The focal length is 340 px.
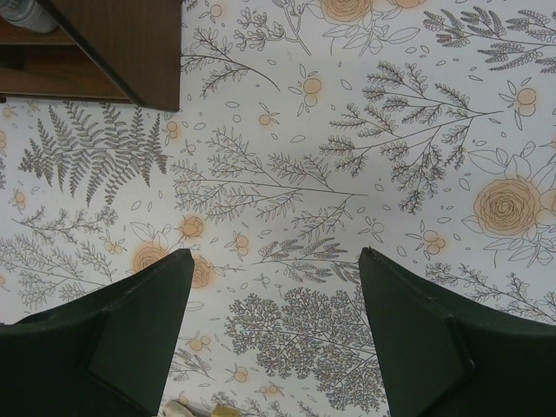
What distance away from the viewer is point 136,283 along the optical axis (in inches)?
3.93

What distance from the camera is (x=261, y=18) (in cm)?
24.8

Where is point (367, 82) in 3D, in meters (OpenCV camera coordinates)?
(0.062, -0.090, 0.237)

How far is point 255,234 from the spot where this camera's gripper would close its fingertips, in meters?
0.125

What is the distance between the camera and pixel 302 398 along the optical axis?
0.285 meters

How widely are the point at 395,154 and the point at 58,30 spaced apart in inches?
8.71

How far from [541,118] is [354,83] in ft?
0.396

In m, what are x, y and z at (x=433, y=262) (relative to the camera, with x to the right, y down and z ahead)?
(0.112, 0.036, 0.244)

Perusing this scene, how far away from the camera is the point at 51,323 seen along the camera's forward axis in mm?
67

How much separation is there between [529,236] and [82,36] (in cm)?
29.5

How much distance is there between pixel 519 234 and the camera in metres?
0.228

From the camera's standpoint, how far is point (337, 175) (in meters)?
0.251

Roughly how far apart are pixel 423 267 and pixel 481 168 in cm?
7.9

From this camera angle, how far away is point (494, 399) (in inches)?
2.39

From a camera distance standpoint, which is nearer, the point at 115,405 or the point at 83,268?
the point at 115,405

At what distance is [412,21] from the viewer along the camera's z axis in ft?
0.739

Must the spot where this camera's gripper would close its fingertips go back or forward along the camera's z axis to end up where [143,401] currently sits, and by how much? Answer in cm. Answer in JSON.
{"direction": "back", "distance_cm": 5.2}

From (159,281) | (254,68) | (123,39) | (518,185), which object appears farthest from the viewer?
(254,68)

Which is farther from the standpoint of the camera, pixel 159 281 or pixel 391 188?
pixel 391 188

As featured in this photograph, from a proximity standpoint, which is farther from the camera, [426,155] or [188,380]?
[188,380]

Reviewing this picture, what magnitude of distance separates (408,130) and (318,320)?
15.8 centimetres

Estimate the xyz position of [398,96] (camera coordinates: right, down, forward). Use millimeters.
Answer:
(83, -79, 234)

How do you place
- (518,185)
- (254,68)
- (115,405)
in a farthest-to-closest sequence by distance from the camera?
(254,68), (518,185), (115,405)

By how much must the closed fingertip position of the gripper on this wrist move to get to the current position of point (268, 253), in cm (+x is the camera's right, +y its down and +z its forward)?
(-0.7, 1.4, 12.4)

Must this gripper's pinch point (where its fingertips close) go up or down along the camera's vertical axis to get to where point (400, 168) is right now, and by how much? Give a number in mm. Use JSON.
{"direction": "up", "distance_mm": 50}

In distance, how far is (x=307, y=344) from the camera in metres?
0.276

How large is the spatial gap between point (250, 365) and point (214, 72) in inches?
9.54
